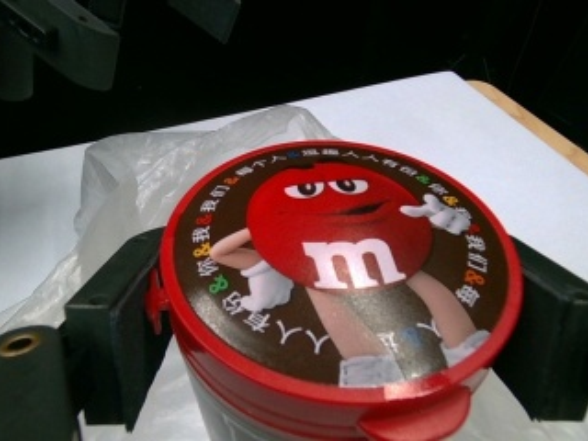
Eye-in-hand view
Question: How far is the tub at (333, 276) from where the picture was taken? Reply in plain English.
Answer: The tub at (333, 276) is at a depth of 5.6 cm.

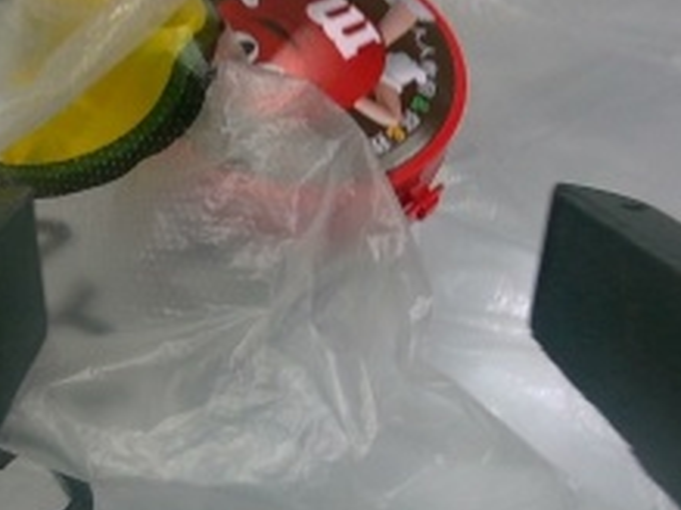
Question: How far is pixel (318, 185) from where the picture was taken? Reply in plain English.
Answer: Pixel (318, 185) is at a depth of 10.2 cm.

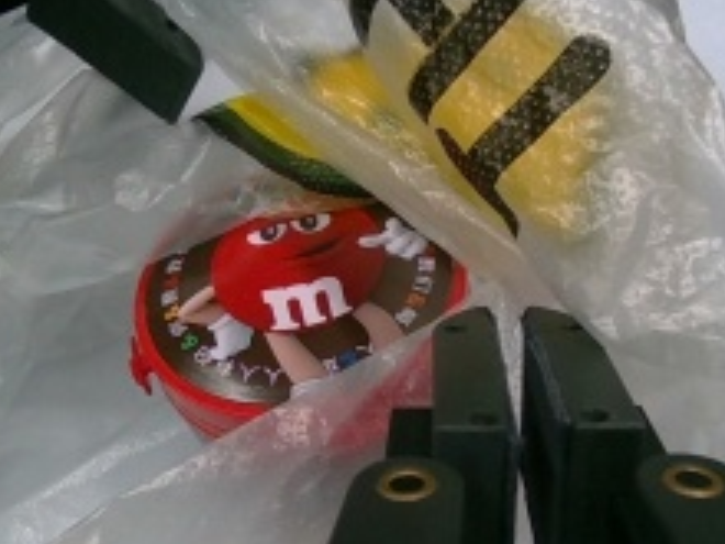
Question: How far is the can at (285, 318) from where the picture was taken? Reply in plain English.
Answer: The can at (285, 318) is at a depth of 13.1 cm.

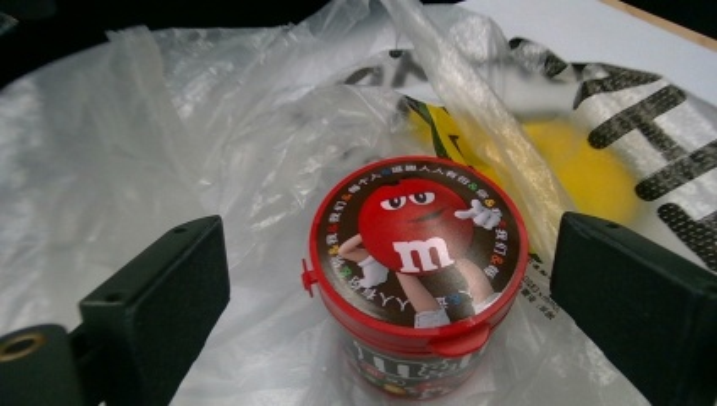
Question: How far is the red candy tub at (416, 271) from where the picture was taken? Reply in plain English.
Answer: The red candy tub at (416, 271) is at a depth of 9.9 cm.

